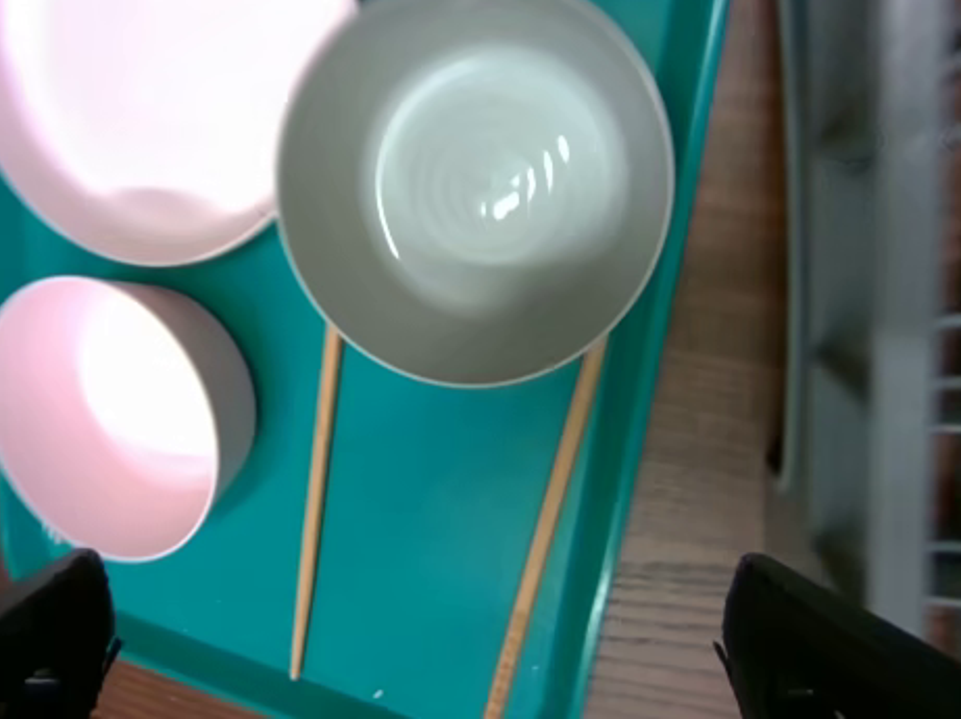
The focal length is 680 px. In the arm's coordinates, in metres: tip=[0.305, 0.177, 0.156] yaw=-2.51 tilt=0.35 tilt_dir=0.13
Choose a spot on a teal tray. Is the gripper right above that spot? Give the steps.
Teal tray: pixel (442, 451)
Spot straight below the gripper: (536, 366)
Error right in the image ~ -0.041 m
Error up in the image ~ -0.053 m
Image right, in the arm's axes = (cos(yaw), sin(yaw)) = (cos(-2.51), sin(-2.51)) = (-0.807, -0.590)
Image up, in the arm's axes = (-sin(yaw), cos(yaw)) = (0.590, -0.807)
Move = error right * image right + error up * image up = -0.041 * (-0.807, -0.590) + (-0.053) * (0.590, -0.807) = (0.002, 0.067) m
Target = tip + move = (0.305, 0.177) + (0.002, 0.067) = (0.307, 0.244) m
Distance to move = sqrt(0.002**2 + 0.067**2) = 0.067 m
Lined up (within 0.02 m)? 0.067 >= 0.02, so no
